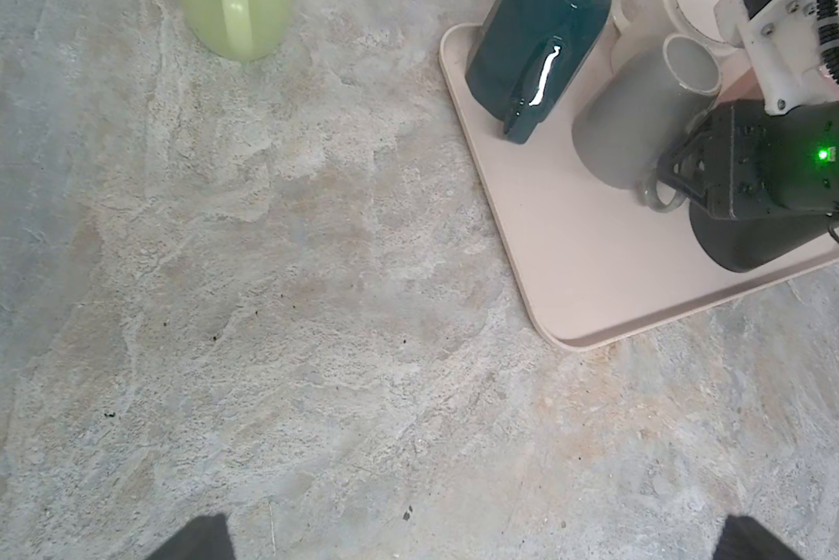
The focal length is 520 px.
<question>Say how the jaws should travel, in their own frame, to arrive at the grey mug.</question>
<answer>Move the gripper 12.6 cm to the right, 1.0 cm up and 29.5 cm forward.</answer>
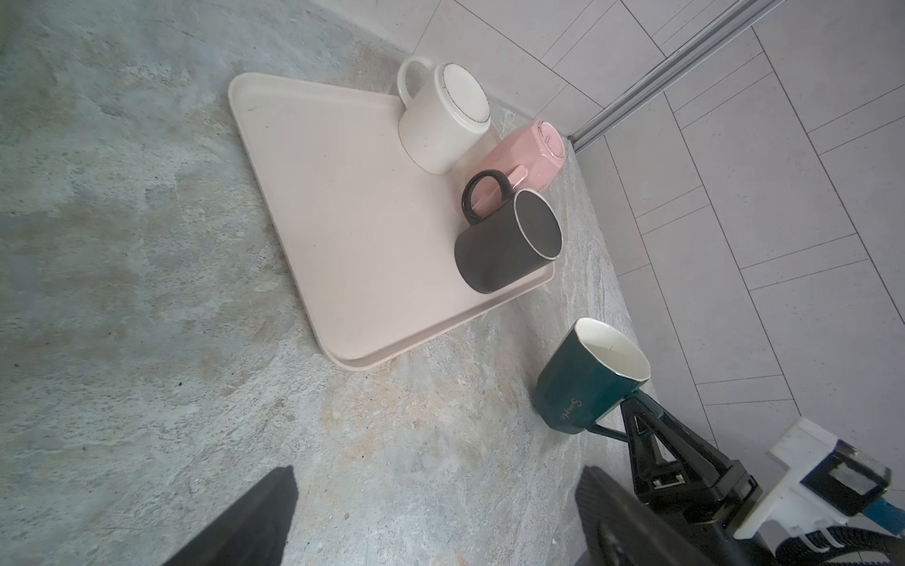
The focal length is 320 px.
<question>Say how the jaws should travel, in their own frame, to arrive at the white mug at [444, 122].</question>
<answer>Move the gripper 0.6 cm to the right, 9.1 cm up and 32.2 cm forward.</answer>
